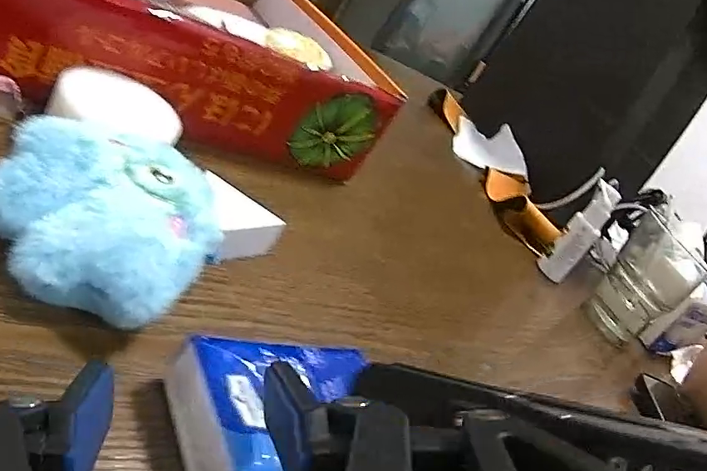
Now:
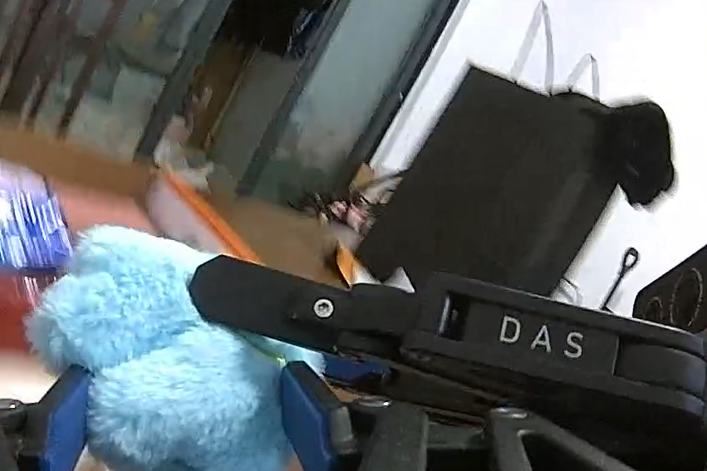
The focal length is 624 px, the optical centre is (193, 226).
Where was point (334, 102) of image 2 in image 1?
out of view
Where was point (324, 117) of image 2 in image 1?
[446, 15]
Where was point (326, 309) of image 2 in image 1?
moved
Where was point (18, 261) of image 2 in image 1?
hidden
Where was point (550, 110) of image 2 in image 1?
out of view
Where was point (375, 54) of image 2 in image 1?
out of view
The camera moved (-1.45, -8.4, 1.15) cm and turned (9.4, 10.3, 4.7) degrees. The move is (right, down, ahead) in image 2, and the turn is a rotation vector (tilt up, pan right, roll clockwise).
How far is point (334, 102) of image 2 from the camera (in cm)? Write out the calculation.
In image 1: out of view, so can't triangulate
Depth by eye ≈ 267.6 cm
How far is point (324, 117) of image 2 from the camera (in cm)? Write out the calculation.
In image 1: (446, 15)
Lens distortion: too large to triangulate
Depth by eye ≈ 270.9 cm
